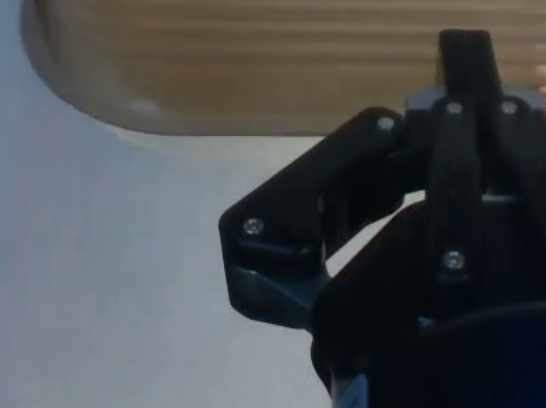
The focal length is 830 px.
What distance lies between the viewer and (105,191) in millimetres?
561

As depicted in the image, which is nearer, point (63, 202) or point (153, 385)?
point (63, 202)

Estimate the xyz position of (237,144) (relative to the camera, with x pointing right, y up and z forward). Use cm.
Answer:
(-2.3, 3.8, 54.1)

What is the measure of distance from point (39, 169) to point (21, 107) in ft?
0.137

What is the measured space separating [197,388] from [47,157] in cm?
19.8

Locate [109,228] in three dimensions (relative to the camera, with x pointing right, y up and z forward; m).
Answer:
(-0.109, -0.017, 0.572)

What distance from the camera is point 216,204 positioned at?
0.560 metres

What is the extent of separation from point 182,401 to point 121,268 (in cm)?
11.6

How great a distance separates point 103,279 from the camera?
58.8cm

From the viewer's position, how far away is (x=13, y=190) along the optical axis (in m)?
0.566

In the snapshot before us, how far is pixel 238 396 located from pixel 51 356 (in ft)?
0.446

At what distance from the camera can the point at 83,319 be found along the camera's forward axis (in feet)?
1.973

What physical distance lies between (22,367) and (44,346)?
0.98 inches

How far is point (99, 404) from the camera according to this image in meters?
0.630

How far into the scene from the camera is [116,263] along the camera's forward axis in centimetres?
58.2

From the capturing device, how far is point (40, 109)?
54.2 cm

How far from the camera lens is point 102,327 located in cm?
60.3

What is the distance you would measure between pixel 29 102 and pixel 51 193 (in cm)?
6.2

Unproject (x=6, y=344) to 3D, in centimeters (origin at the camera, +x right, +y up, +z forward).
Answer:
(-18.7, -9.9, 61.4)
